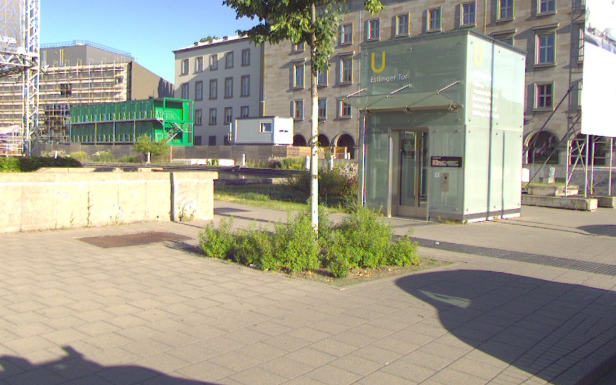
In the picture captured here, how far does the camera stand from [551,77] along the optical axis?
56663 mm

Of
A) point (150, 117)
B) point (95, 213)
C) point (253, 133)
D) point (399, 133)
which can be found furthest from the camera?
point (150, 117)

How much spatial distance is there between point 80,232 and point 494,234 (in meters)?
7.52

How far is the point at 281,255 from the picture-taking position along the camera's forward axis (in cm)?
734

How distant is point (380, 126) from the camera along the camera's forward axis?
50.2 ft

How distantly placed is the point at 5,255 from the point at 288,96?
6990 centimetres

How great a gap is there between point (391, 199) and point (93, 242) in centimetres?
868

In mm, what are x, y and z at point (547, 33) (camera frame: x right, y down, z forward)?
(21218, -13945, 57158)

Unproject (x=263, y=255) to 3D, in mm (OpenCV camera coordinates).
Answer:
(-569, 757, 7384)

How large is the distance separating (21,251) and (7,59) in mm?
9641

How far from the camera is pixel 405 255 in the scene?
8.32 meters

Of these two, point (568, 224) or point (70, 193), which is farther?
point (568, 224)

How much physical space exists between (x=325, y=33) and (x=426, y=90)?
5736 mm

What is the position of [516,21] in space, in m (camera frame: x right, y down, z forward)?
(19.02, -15.38, 58.33)

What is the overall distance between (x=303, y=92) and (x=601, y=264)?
66768 mm

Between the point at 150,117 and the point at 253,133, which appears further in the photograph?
the point at 150,117

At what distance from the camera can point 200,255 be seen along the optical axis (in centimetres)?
777

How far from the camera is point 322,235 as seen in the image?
7.74m

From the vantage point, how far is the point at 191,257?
7.60 meters

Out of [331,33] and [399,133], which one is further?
[399,133]

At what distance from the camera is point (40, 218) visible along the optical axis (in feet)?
29.8

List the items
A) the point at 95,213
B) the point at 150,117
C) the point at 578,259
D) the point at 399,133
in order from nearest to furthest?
the point at 578,259, the point at 95,213, the point at 399,133, the point at 150,117

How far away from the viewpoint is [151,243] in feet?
27.6
